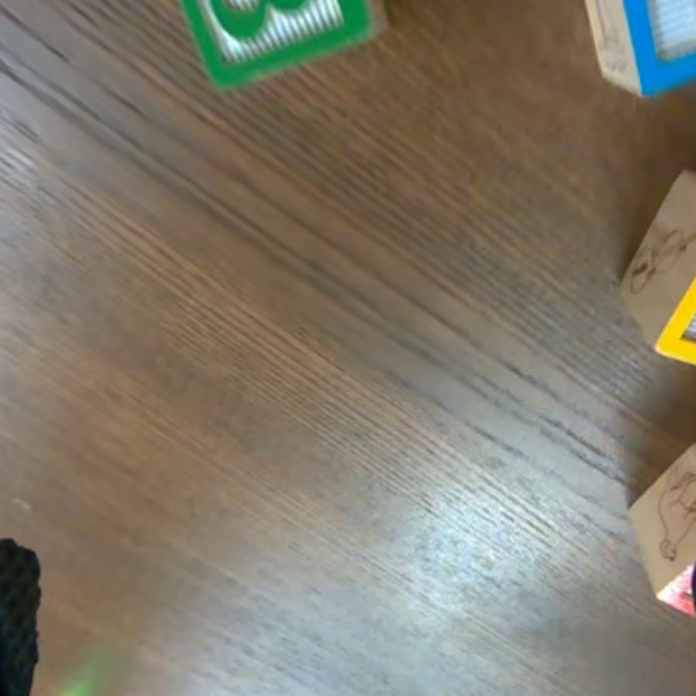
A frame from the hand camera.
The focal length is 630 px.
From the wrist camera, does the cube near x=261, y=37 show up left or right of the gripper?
left

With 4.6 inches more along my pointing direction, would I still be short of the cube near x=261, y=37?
No

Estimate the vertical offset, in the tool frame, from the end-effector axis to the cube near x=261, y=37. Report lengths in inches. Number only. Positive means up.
2.9

